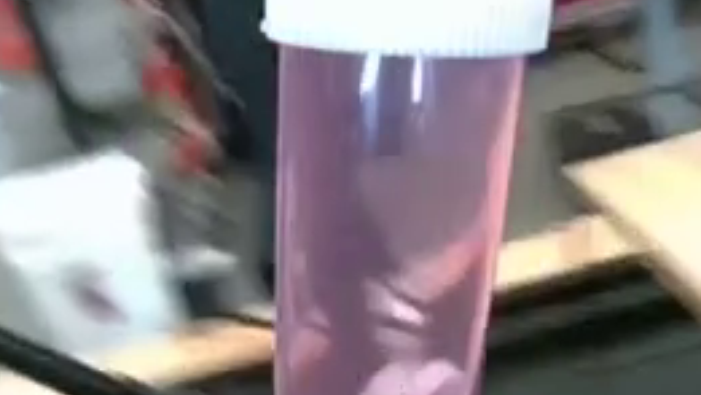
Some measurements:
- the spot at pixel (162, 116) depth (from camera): 302.5 cm
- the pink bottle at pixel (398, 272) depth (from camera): 8.4 cm
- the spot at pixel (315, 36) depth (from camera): 7.8 cm
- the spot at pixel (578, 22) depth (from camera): 463.3 cm
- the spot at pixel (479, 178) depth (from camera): 8.3 cm
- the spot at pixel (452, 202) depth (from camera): 8.2 cm
